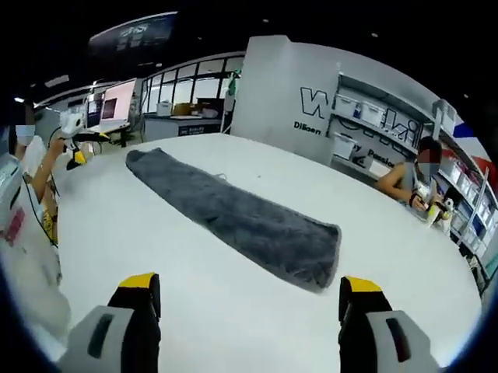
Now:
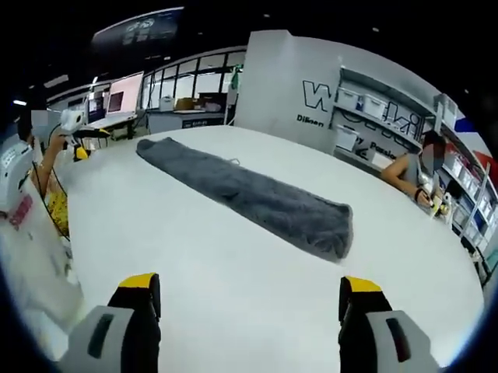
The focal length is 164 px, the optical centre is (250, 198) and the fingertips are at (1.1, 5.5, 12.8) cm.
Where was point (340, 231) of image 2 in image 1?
[324, 259]
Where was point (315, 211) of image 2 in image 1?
[301, 235]
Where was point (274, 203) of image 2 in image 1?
[255, 227]
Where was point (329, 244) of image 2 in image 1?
[309, 275]
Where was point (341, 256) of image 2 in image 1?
[323, 286]
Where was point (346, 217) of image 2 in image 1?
[334, 240]
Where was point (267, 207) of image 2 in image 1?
[248, 231]
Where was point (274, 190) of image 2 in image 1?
[259, 211]
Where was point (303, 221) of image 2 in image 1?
[285, 248]
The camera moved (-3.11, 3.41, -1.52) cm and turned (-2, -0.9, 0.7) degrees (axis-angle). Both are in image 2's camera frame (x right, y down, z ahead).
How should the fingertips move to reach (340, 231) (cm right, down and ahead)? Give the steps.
In image 1: (324, 259)
Lens distortion: too large to triangulate
Depth by eye ≈ 25.6 cm
Right of the camera ≈ 15.9 cm
Down from the camera ≈ 5.8 cm
From the fingertips = (right, down, depth) - fingertips = (15.9, 5.8, 25.6) - (1.1, 5.5, 12.8) = (14.8, 0.3, 12.8) cm
If I closed now, would that point be between the fingertips? no
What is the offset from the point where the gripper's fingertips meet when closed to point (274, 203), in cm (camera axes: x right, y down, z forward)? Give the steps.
In image 1: (255, 227)
Lens distortion: small
Without the rotation = (255, 227) rotated by (2, 0.9, -0.7) degrees = (258, 221)
Parallax in y = 221 - 203 = 18 px
Pixels from centre = 221 - 198 = 23 px
Depth = (focal length · move down - pixels from centre · move ahead) / parallax = (164 · 3.41 - 23 · (-1.52)) / 18 = (559.24 - (-34.96)) / 18 = 594.2 / 18 = 33.0 cm
Right of the camera = (x - centre x) · depth / focal length = (274 - 250) · 33.0 / 164 = 4.8 cm
Down from the camera = (y - centre y) · depth / focal length = (203 - 198) · 33.0 / 164 = 1.0 cm
From the fingertips = (right, down, depth) - fingertips = (4.8, 1.0, 33.0) - (1.1, 5.5, 12.8) = (3.7, -4.5, 20.2) cm
If I closed now, would that point be between the fingertips? no
